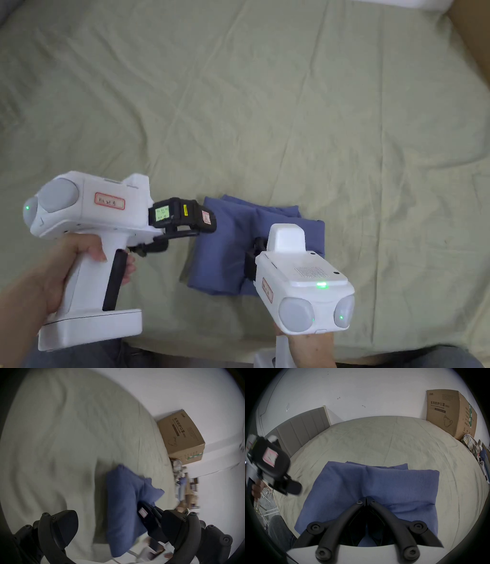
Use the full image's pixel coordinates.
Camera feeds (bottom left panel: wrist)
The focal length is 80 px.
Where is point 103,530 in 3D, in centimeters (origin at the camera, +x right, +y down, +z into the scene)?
(-3.6, 12.1, 11.9)

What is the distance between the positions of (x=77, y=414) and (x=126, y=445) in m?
0.155

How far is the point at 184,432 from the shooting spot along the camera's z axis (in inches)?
30.18

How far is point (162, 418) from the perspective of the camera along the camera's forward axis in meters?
1.016

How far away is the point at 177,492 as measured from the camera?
33.46 inches

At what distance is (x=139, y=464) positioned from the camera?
26.7 cm

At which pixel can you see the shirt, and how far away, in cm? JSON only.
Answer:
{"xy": [122, 503], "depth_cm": 13.1}

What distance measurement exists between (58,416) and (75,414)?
0.127 ft

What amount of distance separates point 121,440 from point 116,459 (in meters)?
0.065

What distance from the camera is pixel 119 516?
0.401ft

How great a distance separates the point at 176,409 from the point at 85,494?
140.0 cm

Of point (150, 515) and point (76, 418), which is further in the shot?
point (150, 515)

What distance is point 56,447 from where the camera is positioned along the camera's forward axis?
0.099 metres

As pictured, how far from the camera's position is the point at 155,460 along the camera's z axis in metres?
0.414

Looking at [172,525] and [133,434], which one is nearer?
[172,525]

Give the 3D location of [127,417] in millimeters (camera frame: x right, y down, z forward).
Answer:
(20, -197, 299)

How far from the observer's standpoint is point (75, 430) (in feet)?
0.424

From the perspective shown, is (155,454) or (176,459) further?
(176,459)
